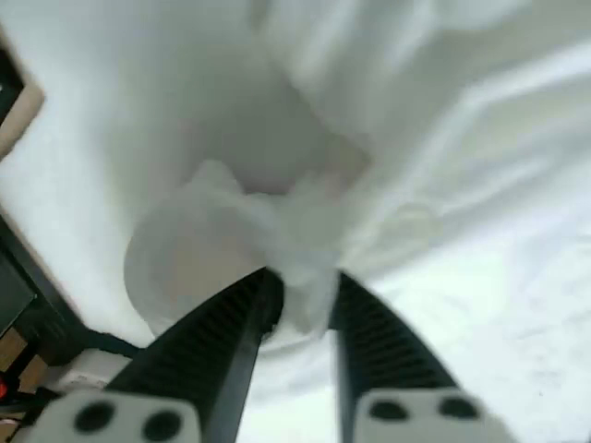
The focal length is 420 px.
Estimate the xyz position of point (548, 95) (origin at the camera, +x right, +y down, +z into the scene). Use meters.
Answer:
(0.077, -0.040, 0.133)

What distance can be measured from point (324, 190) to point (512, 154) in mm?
67

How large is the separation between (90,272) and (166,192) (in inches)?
2.70

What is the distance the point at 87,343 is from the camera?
0.773 feet

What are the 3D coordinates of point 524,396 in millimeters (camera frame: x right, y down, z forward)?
(115, 92, 219)

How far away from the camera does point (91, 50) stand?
14.1 centimetres

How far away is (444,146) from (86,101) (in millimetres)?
130

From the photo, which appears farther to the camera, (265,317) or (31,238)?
(31,238)

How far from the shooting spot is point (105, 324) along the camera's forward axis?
224 millimetres

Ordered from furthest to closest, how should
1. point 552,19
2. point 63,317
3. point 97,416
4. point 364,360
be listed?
point 63,317, point 552,19, point 364,360, point 97,416

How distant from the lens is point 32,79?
15.0cm

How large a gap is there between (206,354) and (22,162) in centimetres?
13.2

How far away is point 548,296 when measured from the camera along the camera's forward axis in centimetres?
18.0

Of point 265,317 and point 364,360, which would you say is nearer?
point 364,360

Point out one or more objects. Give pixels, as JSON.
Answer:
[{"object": "crumpled white shirt", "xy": [232, 232]}]

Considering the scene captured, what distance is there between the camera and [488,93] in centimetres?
13.5

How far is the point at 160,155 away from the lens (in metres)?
0.162

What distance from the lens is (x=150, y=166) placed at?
0.165 meters
